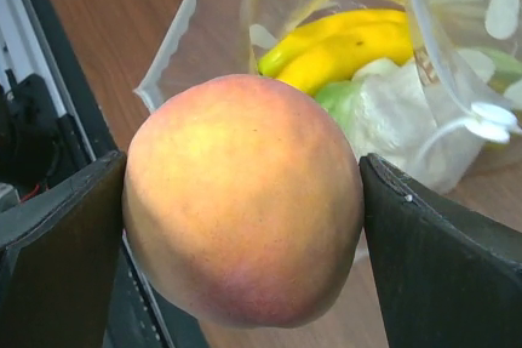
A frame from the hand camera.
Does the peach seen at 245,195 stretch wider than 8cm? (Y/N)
N
